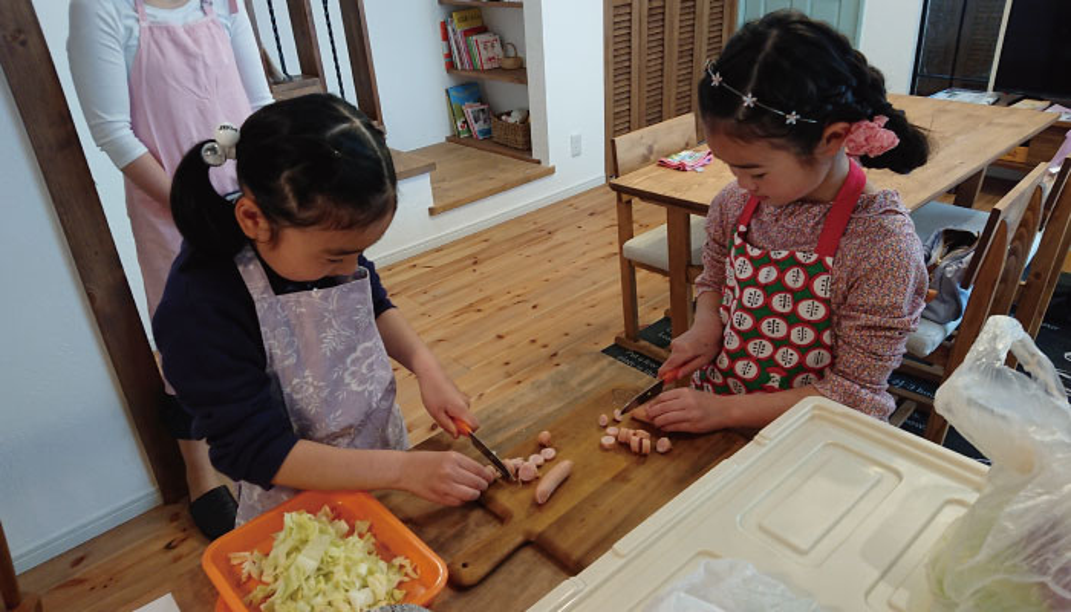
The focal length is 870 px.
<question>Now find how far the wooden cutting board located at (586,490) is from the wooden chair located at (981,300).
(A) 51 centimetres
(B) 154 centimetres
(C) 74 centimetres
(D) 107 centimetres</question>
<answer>D</answer>
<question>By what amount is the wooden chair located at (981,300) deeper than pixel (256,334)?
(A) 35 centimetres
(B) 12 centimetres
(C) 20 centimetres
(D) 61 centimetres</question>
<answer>D</answer>
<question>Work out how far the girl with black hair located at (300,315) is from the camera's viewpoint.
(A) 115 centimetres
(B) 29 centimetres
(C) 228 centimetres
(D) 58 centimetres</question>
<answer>A</answer>
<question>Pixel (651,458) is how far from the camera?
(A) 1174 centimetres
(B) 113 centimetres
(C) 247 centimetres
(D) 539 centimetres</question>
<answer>B</answer>
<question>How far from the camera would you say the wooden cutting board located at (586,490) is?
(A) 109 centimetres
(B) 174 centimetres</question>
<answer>A</answer>
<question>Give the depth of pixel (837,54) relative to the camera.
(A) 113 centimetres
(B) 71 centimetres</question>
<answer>A</answer>
